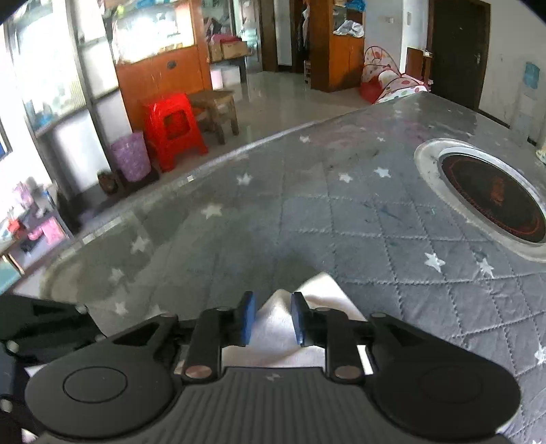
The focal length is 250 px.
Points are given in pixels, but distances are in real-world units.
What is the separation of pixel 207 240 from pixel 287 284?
0.303 ft

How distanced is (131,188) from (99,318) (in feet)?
5.089

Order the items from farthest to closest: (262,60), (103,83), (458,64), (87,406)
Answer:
(262,60) → (458,64) → (103,83) → (87,406)

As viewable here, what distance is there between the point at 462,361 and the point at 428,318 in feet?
0.468

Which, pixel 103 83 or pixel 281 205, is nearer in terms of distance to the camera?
pixel 281 205

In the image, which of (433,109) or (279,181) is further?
(433,109)

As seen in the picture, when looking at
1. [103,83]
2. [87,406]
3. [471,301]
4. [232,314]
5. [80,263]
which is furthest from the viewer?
[103,83]

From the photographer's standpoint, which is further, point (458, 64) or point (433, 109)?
point (458, 64)

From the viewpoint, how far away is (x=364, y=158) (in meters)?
0.339

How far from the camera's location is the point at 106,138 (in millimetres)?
1363

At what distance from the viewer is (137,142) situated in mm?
1350

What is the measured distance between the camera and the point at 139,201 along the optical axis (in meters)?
0.302

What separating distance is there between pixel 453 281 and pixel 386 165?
0.649ft

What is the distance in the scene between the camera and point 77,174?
1359 mm

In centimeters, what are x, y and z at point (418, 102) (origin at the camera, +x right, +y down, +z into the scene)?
(43.5, -39.7, 58.4)

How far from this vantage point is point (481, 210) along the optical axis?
25.6 centimetres

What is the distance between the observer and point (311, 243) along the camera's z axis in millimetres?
232

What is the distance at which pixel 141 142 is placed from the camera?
4.536ft

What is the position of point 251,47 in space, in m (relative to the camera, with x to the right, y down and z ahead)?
(-0.391, -3.528, 3.792)

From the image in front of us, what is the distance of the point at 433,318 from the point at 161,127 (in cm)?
171.0

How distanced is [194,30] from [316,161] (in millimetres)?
1921

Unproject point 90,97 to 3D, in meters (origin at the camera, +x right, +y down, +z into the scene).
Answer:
(-1.088, -0.832, 1.061)

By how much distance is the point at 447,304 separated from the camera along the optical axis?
17.3cm
